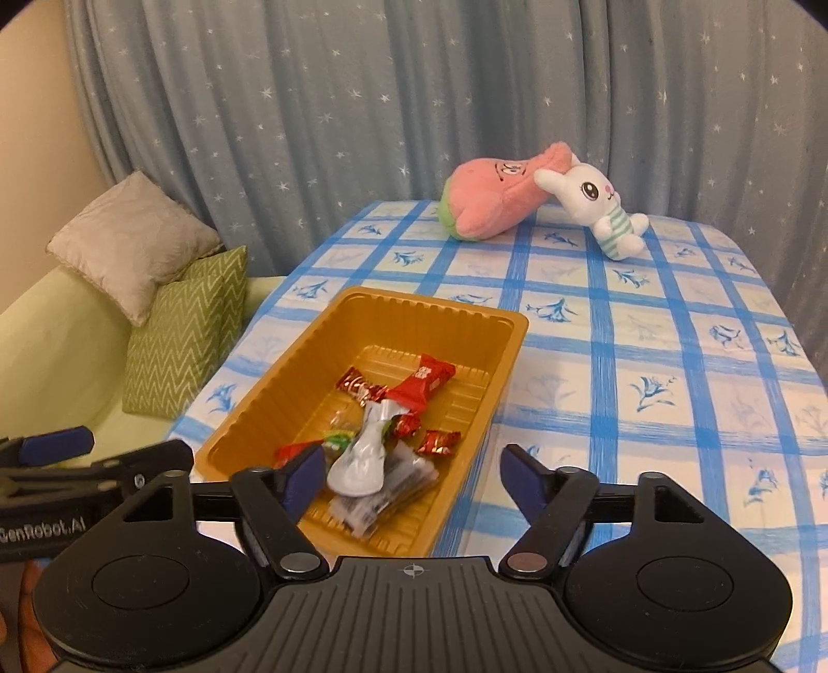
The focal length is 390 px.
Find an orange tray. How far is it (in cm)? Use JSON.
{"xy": [372, 330], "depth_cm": 45.1}
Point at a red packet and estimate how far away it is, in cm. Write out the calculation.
Position in the image: (415, 391)
Opposite edges: (402, 405), (439, 360)
Apparent span = √((439 - 402)² + (405 - 360)²) = 58 px
Actual span ≈ 5.9 cm
Distance = focal length · actual span / apparent span = 390 · 5.9 / 58 = 39.7 cm
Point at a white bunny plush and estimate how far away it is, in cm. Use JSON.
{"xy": [585, 192], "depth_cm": 47.5}
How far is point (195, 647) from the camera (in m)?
0.03
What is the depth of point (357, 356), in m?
0.45
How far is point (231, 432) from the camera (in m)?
0.31
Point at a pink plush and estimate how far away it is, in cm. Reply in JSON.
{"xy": [487, 194], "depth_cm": 54.4}
